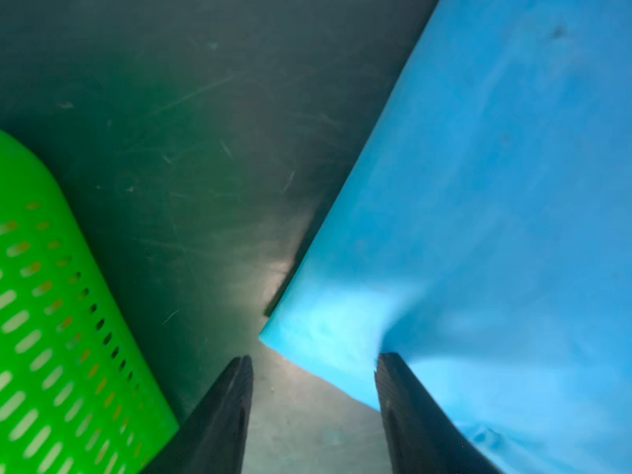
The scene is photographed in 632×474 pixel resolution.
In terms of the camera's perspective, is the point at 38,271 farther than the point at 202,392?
No

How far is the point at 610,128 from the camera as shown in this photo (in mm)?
78

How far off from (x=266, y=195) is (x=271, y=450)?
0.141m

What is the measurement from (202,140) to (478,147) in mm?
95

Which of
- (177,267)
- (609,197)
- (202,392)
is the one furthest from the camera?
(202,392)

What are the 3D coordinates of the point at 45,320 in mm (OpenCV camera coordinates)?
(-89, 25, 84)

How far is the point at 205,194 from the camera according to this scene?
0.344 feet

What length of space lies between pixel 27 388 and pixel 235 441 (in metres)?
0.064

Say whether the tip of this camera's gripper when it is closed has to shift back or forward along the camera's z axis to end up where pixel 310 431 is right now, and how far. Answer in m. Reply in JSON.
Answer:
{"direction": "forward", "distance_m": 0.050}

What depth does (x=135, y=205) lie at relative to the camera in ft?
0.356

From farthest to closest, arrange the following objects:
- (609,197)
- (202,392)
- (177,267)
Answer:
(202,392) → (177,267) → (609,197)

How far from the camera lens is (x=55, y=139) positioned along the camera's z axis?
0.332ft

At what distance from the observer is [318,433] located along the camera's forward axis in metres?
0.147

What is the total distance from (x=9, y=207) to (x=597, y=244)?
18.6cm

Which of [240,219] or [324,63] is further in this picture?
[240,219]

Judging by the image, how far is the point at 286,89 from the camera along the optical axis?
89mm

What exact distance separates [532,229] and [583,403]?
7.4 centimetres

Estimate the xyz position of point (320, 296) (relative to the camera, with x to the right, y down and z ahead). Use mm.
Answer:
(2, 23, 113)

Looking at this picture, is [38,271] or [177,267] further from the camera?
[177,267]

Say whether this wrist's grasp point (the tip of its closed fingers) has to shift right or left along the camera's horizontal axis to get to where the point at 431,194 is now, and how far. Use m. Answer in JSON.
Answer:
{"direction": "right", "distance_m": 0.043}

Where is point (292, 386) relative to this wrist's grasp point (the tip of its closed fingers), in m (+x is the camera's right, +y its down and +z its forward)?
(-0.009, 0.022, 0.040)

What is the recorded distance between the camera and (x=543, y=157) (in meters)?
0.082

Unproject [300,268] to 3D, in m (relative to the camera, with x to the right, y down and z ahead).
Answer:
(-0.007, 0.012, 0.110)

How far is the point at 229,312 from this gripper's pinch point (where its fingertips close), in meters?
0.050

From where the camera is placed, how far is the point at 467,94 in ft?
0.263

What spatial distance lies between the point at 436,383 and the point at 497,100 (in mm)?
106

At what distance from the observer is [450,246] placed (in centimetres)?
9.9
